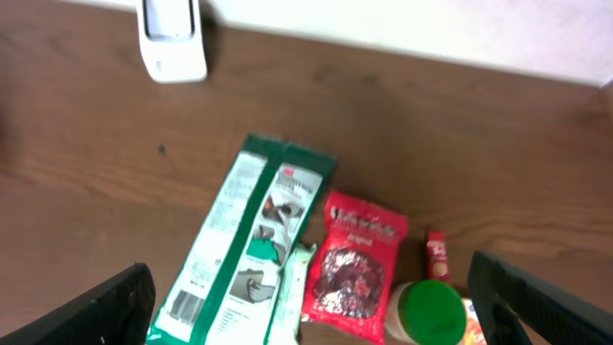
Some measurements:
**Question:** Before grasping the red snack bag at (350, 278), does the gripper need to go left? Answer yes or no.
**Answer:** no

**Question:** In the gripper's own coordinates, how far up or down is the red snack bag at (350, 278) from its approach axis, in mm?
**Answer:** down by 202 mm

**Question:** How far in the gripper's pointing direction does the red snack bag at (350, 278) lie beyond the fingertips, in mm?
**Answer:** roughly 216 mm

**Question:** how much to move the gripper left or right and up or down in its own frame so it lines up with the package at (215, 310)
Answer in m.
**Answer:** left by 0.099 m, down by 0.214 m

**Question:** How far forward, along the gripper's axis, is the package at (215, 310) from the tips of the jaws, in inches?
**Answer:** roughly 7.0 in

